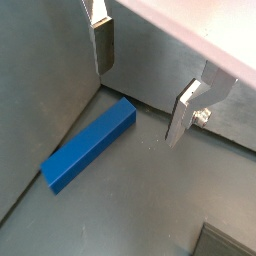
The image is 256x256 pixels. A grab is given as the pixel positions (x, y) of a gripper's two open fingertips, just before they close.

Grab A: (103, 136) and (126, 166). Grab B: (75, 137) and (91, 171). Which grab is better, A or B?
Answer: B

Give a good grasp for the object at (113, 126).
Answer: [[93, 175], [98, 114]]

